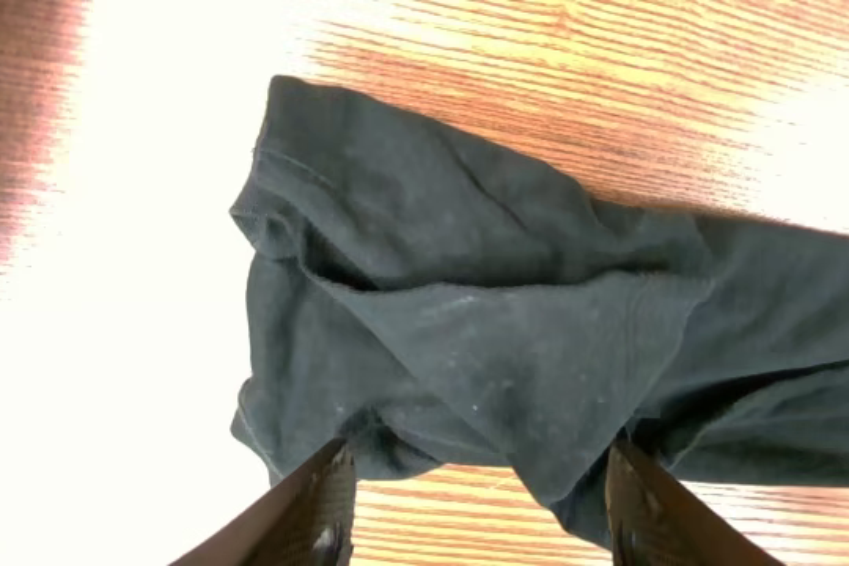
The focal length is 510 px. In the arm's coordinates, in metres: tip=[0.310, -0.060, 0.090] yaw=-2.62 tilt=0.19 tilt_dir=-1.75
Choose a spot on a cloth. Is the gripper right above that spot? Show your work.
Cloth: pixel (503, 321)
Where the gripper would land: (450, 304)
Gap right in the image ~ 0.018 m
Gap up in the image ~ -0.007 m
Image right, in the arm's axes = (cos(yaw), sin(yaw)) = (cos(-2.62), sin(-2.62)) = (-0.867, -0.498)
Image up, in the arm's axes = (-sin(yaw), cos(yaw)) = (0.498, -0.867)
Move = gap right * image right + gap up * image up = 0.018 * (-0.867, -0.498) + (-0.007) * (0.498, -0.867) = (-0.019, -0.003) m
Goal = tip + move = (0.310, -0.060) + (-0.019, -0.003) = (0.291, -0.063) m
Distance to move = sqrt((-0.019)**2 + (-0.003)**2) = 0.019 m
Lined up (within 0.02 m)? 0.019 < 0.02, so yes
